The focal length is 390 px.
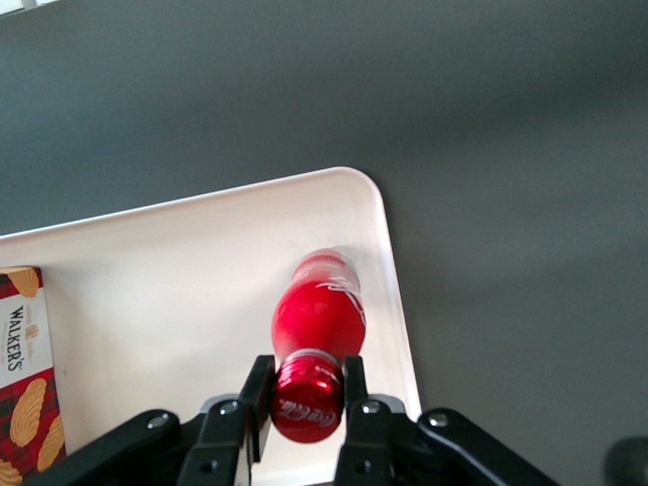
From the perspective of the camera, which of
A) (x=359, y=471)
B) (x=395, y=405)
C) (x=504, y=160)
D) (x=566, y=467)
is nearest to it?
(x=359, y=471)

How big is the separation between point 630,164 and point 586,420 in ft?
0.730

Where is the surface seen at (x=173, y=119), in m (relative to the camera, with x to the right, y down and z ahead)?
(-0.129, -0.103, 0.324)

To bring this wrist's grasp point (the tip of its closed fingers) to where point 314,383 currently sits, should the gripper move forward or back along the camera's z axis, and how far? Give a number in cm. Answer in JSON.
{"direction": "back", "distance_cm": 2.2}

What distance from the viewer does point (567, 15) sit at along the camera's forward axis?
31.1 cm

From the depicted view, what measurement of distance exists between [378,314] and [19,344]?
0.295m

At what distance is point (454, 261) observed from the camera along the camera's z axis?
32.9cm

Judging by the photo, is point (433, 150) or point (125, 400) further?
point (125, 400)

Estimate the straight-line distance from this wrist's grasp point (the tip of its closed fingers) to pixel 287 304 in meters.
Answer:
0.048

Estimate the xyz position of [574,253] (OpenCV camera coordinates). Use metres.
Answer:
(0.207, 0.009, 0.326)

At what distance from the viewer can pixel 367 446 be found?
8.7 cm

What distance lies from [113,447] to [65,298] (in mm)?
302

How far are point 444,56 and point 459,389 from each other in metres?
0.281

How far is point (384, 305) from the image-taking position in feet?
1.087

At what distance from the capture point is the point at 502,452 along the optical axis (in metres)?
0.087

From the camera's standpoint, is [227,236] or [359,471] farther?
[227,236]

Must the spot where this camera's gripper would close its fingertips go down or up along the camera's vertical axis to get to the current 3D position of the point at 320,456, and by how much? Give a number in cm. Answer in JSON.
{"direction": "down", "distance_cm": 13.6}

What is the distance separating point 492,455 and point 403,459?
0.021 meters

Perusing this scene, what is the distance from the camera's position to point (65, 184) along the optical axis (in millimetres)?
330

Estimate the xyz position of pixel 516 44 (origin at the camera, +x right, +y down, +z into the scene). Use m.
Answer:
(0.153, -0.162, 0.313)

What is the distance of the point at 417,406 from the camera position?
336 millimetres

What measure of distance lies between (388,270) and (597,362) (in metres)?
0.199

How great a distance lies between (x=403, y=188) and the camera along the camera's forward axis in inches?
12.78

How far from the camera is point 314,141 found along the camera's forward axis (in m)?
0.323

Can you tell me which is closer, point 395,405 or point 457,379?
point 395,405

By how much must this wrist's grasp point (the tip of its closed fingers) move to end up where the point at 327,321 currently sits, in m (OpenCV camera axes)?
(0.009, -0.018, 0.024)

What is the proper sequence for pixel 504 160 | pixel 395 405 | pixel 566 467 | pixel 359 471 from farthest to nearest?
pixel 566 467, pixel 504 160, pixel 395 405, pixel 359 471
